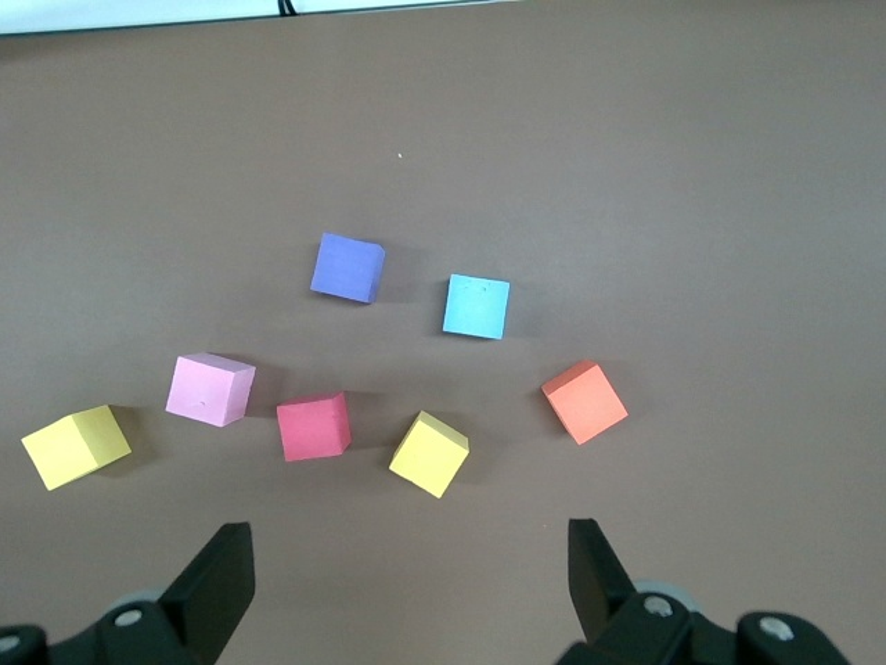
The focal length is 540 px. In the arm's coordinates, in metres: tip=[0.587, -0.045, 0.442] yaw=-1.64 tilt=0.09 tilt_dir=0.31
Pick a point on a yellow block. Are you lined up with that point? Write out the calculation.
Yellow block: at (432, 450)
Going straight down, the gripper lands at: (447, 376)
Gap right in the picture: about -0.014 m
Gap up in the picture: about -0.071 m
Picture right, in the arm's axes = (cos(yaw), sin(yaw)) = (cos(-1.64), sin(-1.64)) = (-0.069, -0.998)
Picture up, in the arm's axes = (-sin(yaw), cos(yaw)) = (0.998, -0.069)
Move = gap right * picture right + gap up * picture up = -0.014 * (-0.069, -0.998) + (-0.071) * (0.998, -0.069) = (-0.070, 0.019) m
New position = tip + move = (0.587, -0.045) + (-0.070, 0.019) = (0.517, -0.026) m
Length of the move = sqrt((-0.070)^2 + 0.019^2) = 0.073 m
Lined up (within 0.02 m)? 0.073 >= 0.02, so no
